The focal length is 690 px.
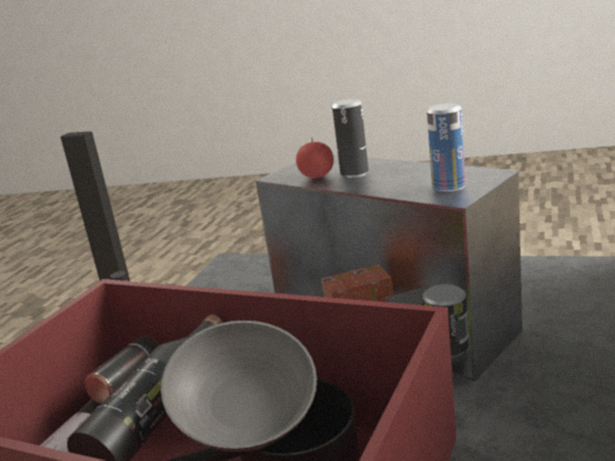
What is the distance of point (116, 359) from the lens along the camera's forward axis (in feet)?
3.522

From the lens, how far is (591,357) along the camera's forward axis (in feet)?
3.791

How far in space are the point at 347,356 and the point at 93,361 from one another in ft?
1.449

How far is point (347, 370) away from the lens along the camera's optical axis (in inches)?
40.45

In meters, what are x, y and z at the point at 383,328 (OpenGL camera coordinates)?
(0.107, -0.139, -0.972)

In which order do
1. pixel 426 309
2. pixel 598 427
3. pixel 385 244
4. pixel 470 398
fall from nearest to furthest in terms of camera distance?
pixel 426 309 < pixel 598 427 < pixel 470 398 < pixel 385 244

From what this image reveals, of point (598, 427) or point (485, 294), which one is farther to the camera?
point (485, 294)

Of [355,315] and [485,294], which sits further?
[485,294]

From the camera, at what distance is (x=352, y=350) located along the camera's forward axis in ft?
3.309

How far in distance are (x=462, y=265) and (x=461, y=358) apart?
185 millimetres

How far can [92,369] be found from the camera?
1151 millimetres

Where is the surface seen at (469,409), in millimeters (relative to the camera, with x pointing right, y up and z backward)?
(253, -279, -1071)

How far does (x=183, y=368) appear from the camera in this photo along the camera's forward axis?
89.8 cm

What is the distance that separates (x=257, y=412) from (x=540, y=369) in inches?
20.53

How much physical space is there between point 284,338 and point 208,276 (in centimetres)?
78.6

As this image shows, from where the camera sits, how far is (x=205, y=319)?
1061 mm

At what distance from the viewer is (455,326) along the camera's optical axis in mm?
1176
